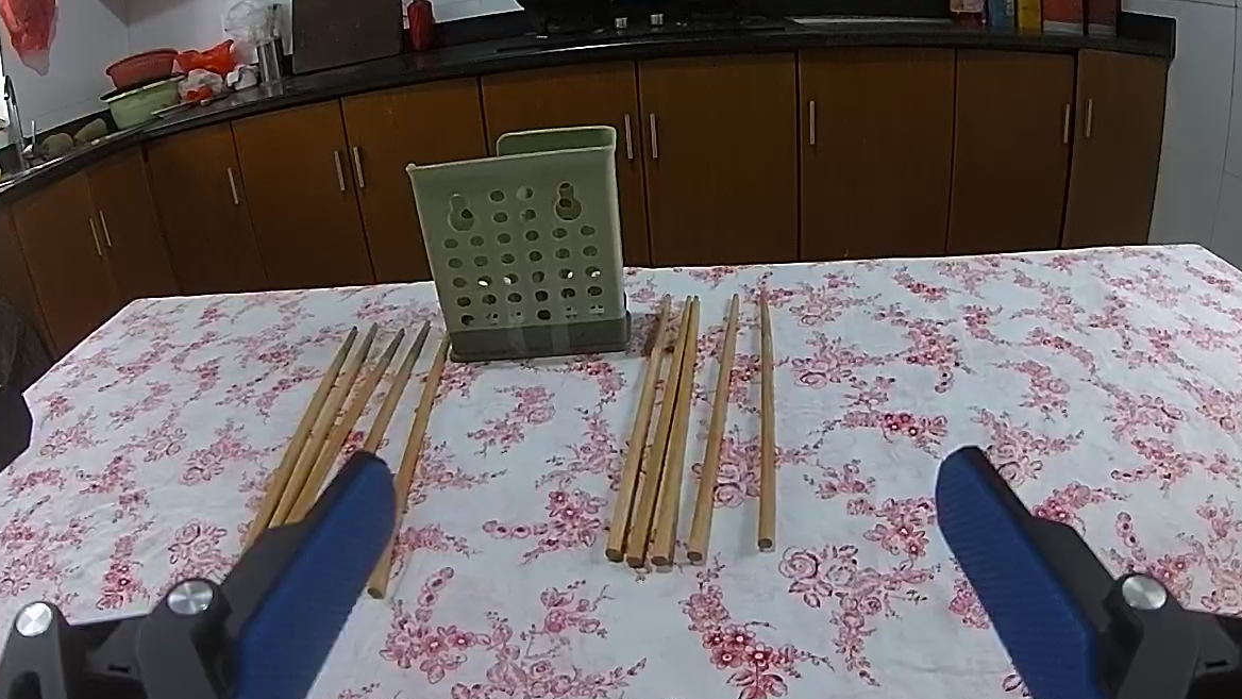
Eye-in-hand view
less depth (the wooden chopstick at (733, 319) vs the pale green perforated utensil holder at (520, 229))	the pale green perforated utensil holder
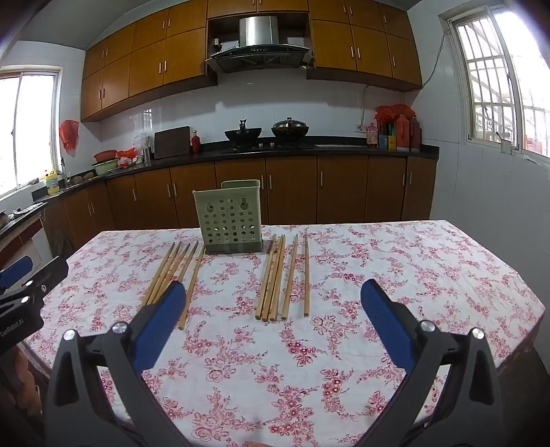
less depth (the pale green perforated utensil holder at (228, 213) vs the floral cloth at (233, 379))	the floral cloth
